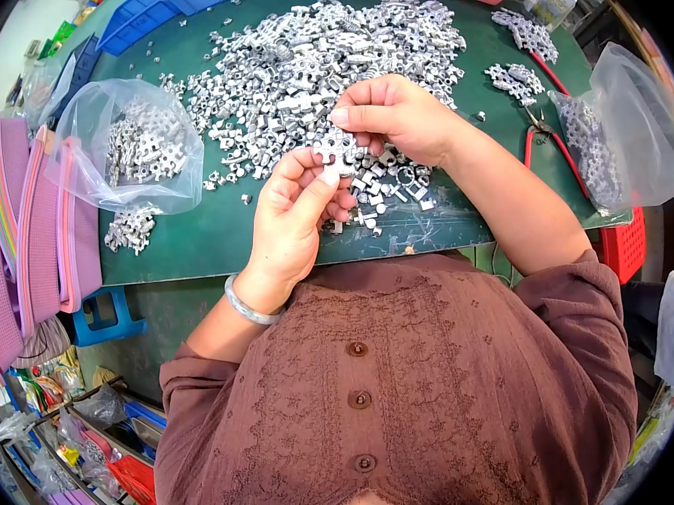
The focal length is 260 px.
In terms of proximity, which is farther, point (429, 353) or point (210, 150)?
point (210, 150)

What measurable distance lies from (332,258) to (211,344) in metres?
0.161

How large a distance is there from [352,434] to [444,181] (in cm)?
25.0

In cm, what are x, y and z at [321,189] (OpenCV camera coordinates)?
(-1.2, -4.8, 19.4)

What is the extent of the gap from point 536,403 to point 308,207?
0.215 metres

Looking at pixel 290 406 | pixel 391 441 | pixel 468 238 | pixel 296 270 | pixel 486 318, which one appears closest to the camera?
pixel 391 441

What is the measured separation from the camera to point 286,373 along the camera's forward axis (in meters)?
0.164

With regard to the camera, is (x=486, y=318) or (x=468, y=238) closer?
(x=486, y=318)

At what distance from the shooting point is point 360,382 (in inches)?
6.02

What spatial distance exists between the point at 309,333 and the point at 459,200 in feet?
0.676

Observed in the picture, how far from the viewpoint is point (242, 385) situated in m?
0.170

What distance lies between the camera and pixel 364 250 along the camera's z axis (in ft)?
0.899

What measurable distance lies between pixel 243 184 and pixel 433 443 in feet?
1.003

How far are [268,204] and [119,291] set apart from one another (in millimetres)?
1238

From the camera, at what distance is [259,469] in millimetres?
113

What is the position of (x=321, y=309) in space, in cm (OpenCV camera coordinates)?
(-1.3, 4.6, 20.6)

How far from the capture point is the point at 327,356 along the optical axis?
16.8 centimetres

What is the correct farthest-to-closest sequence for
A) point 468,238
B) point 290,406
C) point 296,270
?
point 468,238
point 296,270
point 290,406

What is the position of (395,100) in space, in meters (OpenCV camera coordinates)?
(0.047, -0.117, 0.171)

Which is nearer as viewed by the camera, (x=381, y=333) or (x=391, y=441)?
(x=391, y=441)

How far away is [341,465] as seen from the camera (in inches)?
4.67

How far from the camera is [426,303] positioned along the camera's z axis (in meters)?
0.190

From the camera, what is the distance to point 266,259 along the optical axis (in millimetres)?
197
